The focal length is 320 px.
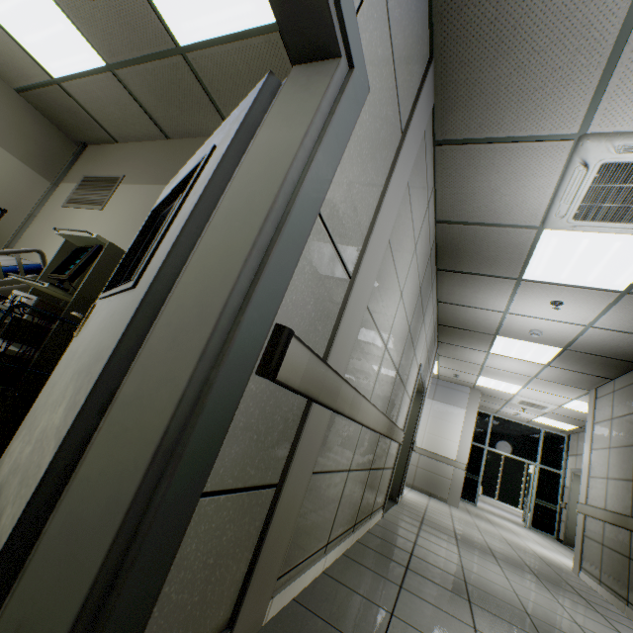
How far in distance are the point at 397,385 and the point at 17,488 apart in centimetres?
304

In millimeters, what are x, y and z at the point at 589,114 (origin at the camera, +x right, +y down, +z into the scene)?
(1796, -1328, 2078)

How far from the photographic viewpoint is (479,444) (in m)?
11.7

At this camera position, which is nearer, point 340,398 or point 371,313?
point 340,398

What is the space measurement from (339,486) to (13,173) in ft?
17.8

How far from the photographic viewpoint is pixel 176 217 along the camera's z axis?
1204mm

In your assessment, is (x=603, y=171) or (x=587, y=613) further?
(x=587, y=613)

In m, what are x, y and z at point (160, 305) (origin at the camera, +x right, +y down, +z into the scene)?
(-0.48, -0.03, 0.97)

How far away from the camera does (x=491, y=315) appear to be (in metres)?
5.00

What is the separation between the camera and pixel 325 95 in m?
1.05

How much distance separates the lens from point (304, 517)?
1.67m

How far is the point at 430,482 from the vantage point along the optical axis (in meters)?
8.96

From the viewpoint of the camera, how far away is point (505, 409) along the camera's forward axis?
10664mm

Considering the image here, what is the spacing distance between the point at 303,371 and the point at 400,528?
12.9 ft

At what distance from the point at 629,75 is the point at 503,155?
0.77 metres

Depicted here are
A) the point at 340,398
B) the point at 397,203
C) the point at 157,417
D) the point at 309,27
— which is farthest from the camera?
the point at 397,203

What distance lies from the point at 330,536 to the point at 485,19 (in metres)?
3.39

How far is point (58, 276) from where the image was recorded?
2.15m

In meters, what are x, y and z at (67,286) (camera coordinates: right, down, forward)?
(-1.95, -0.24, 2.48)

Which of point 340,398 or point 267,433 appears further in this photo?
point 340,398

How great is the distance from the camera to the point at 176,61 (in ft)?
9.09

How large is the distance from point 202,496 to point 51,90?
5.03 m

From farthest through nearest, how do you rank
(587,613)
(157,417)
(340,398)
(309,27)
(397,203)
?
(587,613), (397,203), (340,398), (309,27), (157,417)
